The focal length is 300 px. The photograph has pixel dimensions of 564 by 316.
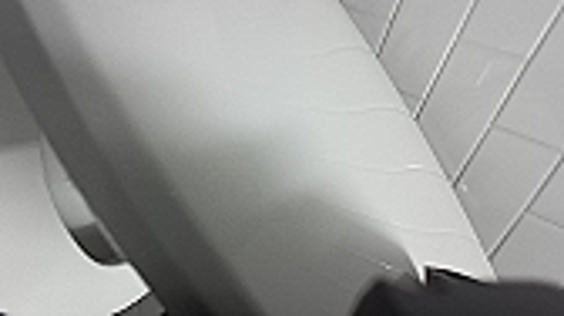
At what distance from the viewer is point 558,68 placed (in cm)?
24.9
